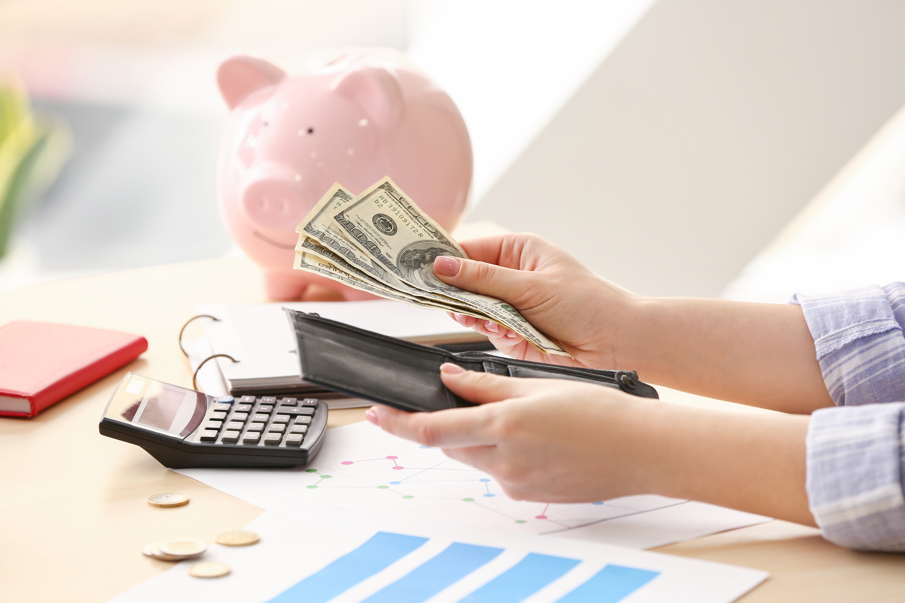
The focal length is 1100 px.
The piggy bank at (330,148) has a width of 16.5 centimetres.
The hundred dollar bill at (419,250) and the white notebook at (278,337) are 9.8 centimetres apart.
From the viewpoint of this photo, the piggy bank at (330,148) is 70.3 centimetres away.
